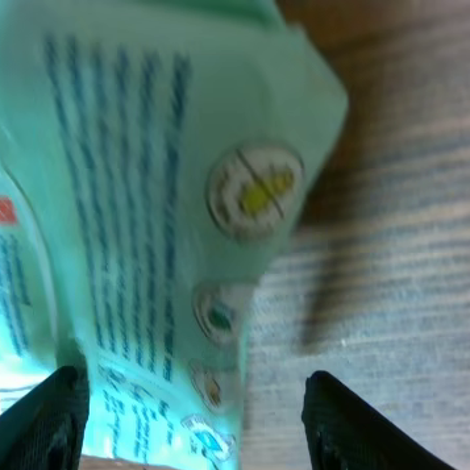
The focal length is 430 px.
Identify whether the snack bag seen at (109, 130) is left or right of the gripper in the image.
Left
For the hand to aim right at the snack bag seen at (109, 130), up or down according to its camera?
Up
